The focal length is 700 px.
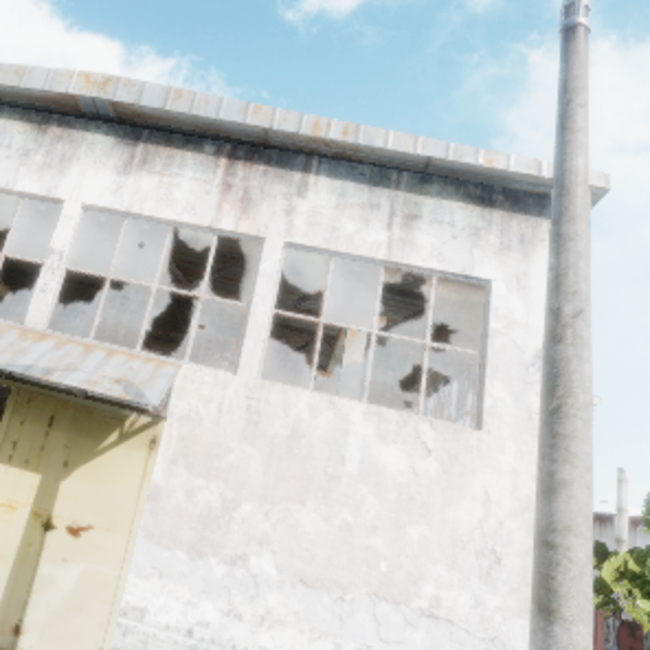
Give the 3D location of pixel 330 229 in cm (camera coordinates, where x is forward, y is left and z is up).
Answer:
(1353, -5, 185)

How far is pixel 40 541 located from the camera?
38.7 ft

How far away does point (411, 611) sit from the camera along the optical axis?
12144mm

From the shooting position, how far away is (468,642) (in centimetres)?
1213

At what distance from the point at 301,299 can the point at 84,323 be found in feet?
60.4

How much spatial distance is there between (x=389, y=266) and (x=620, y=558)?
41421 mm

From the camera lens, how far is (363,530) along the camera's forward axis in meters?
12.3

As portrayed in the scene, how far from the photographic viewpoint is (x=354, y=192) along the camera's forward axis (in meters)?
13.8

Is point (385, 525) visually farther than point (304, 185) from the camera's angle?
No

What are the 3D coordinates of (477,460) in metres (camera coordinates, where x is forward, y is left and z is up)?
(12.77, -2.29, -2.02)

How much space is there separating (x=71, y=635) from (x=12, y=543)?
1.67 metres

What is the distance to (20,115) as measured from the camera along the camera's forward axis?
13593 millimetres

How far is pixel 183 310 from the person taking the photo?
27.4 m

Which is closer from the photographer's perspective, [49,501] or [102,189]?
[49,501]

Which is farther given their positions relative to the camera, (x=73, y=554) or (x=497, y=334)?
(x=497, y=334)

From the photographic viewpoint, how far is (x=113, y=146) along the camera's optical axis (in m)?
13.6

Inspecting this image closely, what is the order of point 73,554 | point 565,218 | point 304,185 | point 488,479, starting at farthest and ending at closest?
point 304,185 → point 488,479 → point 73,554 → point 565,218

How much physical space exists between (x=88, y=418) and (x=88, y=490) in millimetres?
1165

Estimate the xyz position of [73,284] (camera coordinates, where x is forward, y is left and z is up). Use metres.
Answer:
(28.02, 10.42, 1.61)

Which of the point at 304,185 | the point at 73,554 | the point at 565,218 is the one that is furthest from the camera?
the point at 304,185

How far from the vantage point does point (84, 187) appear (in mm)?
13323

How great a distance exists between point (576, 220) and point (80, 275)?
2294cm

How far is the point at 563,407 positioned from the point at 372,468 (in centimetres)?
645
